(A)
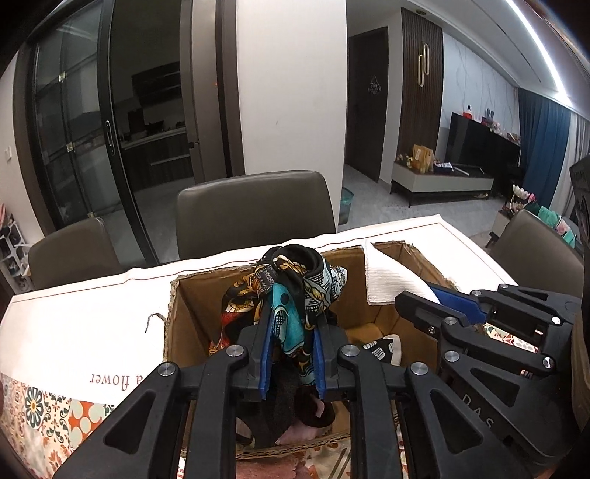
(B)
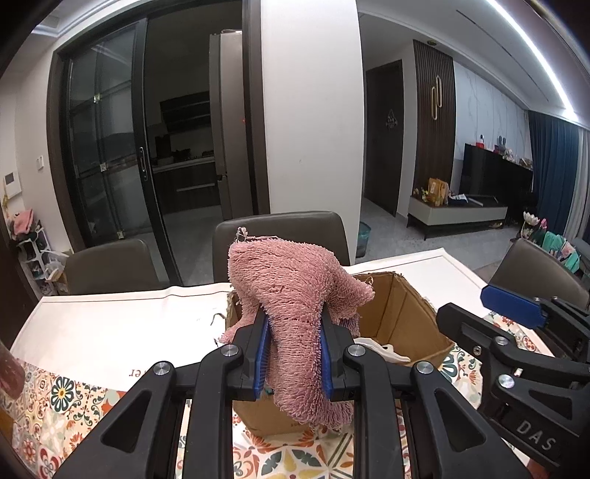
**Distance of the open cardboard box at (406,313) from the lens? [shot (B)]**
277 mm.

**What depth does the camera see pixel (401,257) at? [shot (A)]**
224 mm.

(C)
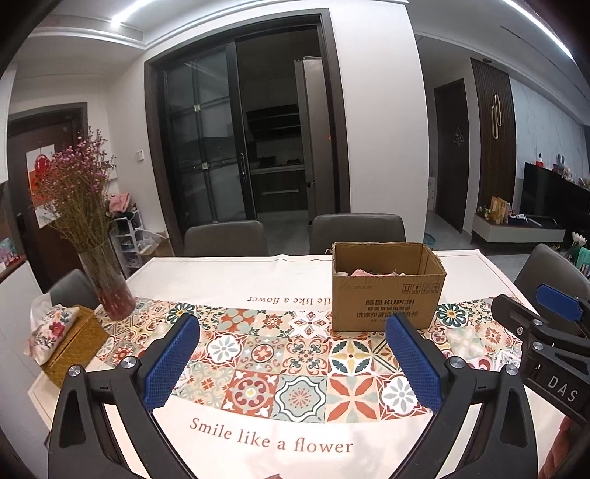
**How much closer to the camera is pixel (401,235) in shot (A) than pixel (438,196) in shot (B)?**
1514 mm.

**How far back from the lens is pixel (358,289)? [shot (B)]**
124 mm.

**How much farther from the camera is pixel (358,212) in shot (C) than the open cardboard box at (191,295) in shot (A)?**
1350 mm.

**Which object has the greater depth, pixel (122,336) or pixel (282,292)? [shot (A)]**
Pixel (122,336).

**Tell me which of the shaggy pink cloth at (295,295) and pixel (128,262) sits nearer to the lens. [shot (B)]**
The shaggy pink cloth at (295,295).

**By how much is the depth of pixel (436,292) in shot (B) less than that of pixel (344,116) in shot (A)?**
636 mm.

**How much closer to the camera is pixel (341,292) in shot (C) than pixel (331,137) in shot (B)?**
750 mm.

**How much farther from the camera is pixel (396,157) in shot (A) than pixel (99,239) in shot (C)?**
1709 mm.

